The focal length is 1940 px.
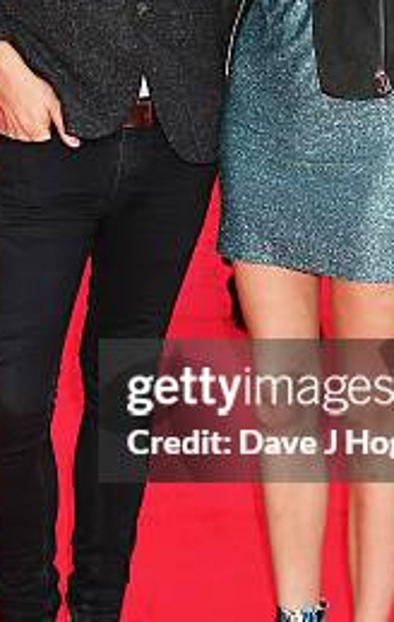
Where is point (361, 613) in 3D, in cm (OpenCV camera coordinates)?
(29, 53, 346)

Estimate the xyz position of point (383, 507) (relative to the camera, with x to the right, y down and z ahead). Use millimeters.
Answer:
(325, 343, 3408)

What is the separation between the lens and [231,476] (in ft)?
16.4

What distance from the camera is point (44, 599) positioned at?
351cm

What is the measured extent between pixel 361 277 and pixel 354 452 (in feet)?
1.07

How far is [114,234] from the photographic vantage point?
133 inches

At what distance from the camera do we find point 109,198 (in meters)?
3.28

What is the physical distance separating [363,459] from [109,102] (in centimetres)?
77

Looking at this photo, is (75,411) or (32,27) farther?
(75,411)

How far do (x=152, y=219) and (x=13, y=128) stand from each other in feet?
1.06

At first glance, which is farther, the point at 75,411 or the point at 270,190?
the point at 75,411

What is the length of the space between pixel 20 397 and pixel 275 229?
518mm

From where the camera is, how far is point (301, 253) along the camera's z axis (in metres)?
3.31

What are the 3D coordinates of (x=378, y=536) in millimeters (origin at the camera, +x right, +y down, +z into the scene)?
(318, 394, 3422)

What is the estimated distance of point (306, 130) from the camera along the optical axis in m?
3.24

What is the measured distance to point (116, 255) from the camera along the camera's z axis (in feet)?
11.1

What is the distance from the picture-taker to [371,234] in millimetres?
3242

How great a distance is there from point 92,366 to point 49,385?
20 cm

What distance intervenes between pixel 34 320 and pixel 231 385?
2151 millimetres

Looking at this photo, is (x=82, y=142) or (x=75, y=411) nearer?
(x=82, y=142)

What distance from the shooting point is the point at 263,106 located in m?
3.27
